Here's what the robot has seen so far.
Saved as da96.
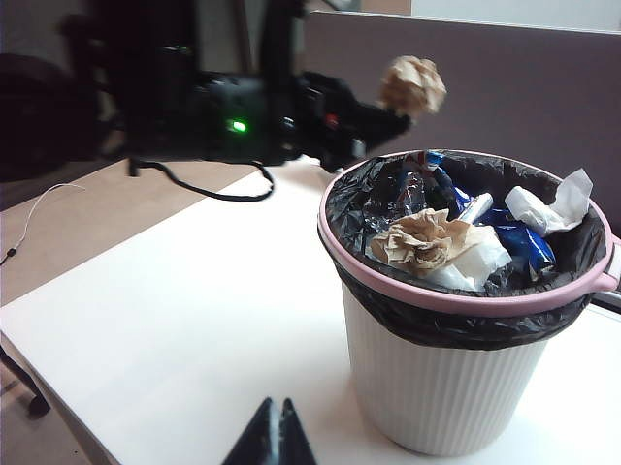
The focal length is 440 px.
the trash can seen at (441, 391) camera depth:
0.396 metres
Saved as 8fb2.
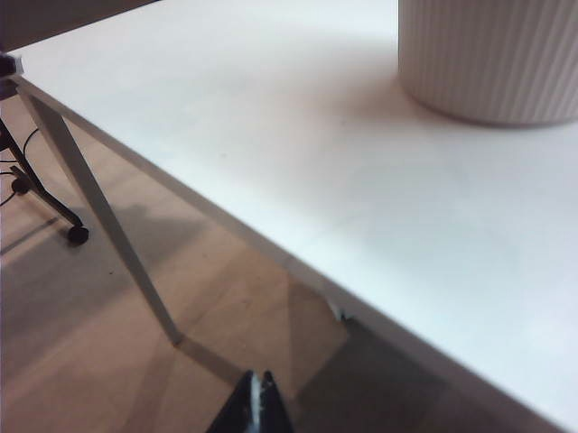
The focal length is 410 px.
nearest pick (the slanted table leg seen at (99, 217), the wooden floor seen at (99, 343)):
The slanted table leg
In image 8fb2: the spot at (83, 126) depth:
0.452 metres
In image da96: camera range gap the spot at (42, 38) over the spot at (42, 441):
0.918 metres
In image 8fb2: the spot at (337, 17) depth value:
0.579 metres
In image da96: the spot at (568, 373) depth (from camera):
0.555 metres
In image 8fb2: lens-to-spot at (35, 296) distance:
1.259 metres
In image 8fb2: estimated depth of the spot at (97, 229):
1.459 metres
